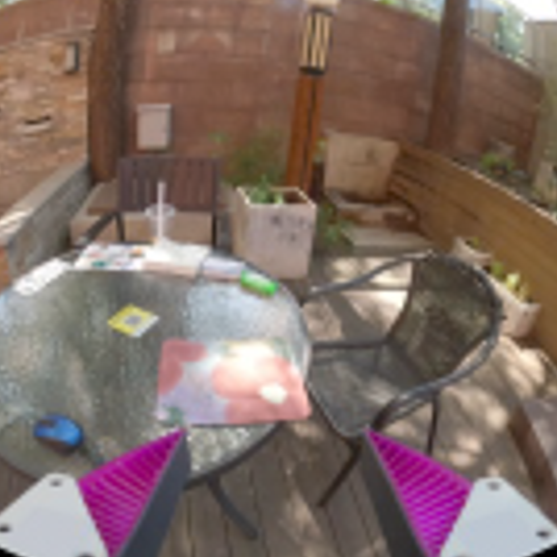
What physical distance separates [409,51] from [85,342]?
4275mm

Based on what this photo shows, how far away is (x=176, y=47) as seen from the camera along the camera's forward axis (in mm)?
2963

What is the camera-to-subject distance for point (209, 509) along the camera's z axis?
3.394ft

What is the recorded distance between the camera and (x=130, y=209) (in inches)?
62.22

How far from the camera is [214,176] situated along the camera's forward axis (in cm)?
158.8

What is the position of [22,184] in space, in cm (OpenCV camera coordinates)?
(-267.3, -103.7, 302.8)

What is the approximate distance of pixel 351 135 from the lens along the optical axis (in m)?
3.696

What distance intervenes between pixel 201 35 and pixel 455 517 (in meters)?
3.879

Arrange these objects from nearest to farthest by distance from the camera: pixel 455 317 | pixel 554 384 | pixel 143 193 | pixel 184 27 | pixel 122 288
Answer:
pixel 122 288, pixel 455 317, pixel 143 193, pixel 554 384, pixel 184 27

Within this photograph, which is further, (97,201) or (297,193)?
(97,201)

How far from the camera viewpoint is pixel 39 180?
3.068 metres

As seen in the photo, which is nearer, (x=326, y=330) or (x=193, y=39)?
(x=326, y=330)

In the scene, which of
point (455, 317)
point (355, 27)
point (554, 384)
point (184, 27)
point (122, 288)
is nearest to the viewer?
point (122, 288)

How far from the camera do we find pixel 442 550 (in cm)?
6.1

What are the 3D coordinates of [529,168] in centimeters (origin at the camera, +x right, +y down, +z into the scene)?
(378.4, -173.5, 432.2)

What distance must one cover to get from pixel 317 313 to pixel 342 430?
1.216m

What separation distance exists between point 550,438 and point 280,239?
6.246ft

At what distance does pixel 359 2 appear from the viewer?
297.6cm

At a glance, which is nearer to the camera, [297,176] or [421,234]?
[297,176]

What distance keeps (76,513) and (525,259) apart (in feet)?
9.340

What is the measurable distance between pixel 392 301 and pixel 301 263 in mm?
666

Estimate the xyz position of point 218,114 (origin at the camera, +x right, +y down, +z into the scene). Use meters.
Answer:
(-0.607, -1.686, 3.422)

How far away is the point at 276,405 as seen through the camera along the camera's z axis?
58.6cm
